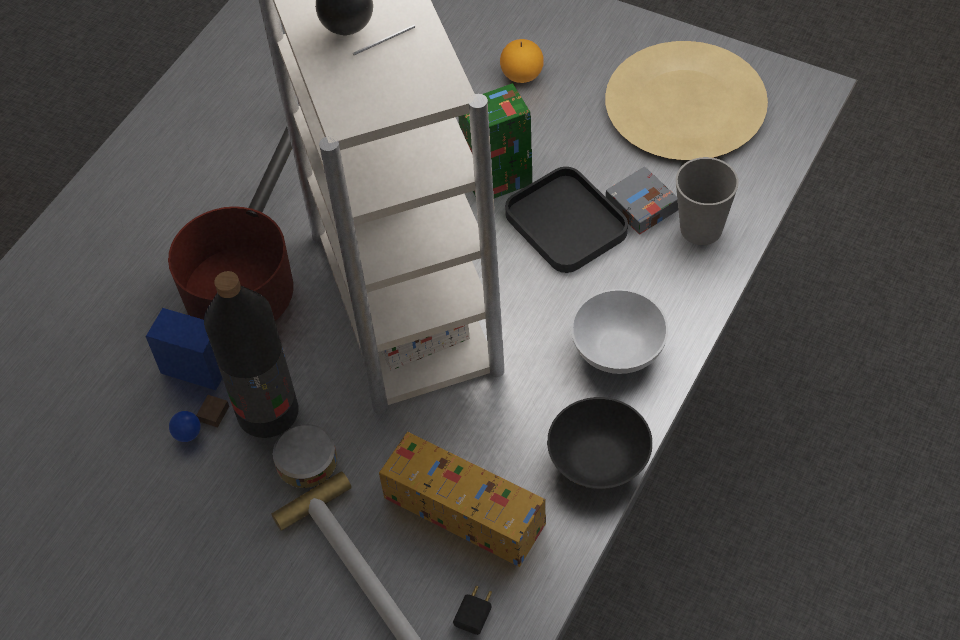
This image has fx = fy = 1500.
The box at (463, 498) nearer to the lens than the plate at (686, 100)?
yes
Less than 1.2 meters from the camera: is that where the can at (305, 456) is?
no
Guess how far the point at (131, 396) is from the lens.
The point at (131, 396) appears at a camera distance of 2.14 meters.
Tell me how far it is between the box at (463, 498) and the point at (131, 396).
Between the box at (463, 498) and the point at (131, 396), the distance is 0.53 meters.
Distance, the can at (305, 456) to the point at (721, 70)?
distance from the can at (305, 456) to the point at (721, 70) is roughly 0.95 meters
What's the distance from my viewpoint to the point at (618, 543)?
Measured from the camera, the point at (618, 543) is 2.89 meters away.
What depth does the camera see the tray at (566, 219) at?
From the look of it, the tray at (566, 219) is 2.28 meters from the camera.
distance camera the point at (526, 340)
The scene depth at the point at (526, 340) is 2.17 meters.
